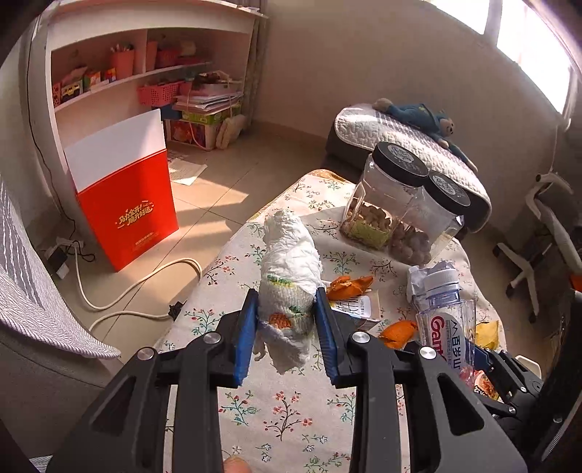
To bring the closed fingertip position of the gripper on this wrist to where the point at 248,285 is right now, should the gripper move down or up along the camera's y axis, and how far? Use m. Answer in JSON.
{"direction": "down", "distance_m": 0.023}

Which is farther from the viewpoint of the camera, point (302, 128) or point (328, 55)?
point (302, 128)

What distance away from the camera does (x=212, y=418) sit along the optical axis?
45mm

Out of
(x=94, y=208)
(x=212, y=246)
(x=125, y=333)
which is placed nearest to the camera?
(x=94, y=208)

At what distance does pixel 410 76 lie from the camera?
0.749 meters

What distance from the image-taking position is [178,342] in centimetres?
21.7

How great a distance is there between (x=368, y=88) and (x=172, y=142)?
42.18 inches

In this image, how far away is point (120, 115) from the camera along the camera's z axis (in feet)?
2.337

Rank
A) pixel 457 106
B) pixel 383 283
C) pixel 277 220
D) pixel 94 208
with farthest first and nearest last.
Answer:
pixel 457 106, pixel 94 208, pixel 383 283, pixel 277 220

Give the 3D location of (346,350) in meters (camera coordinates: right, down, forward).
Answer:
(0.022, 0.040, 0.074)

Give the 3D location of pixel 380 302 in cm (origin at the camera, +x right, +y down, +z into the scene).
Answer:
(13.9, 9.1, 30.4)

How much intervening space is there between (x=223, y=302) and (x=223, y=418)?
143mm

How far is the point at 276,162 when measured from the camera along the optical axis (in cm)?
103.1

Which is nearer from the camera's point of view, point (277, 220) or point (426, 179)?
point (277, 220)

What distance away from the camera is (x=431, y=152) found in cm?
51.1

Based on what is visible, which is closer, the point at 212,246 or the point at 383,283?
the point at 383,283

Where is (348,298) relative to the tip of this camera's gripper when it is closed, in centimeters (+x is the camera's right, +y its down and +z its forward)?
(7.7, 3.6, 13.5)

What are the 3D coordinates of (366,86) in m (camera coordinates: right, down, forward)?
(0.397, -0.769, 0.878)

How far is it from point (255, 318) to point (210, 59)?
1319 mm

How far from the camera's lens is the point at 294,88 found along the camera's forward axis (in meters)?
1.006

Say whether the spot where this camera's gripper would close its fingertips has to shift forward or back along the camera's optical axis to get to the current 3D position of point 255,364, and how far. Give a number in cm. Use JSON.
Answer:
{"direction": "forward", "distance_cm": 9.1}

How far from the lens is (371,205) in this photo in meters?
0.321

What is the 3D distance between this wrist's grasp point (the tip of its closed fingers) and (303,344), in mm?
33

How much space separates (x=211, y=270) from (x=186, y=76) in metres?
1.046

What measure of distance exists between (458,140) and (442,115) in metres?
0.332

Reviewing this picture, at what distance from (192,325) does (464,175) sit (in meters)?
0.741

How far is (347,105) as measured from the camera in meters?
0.983
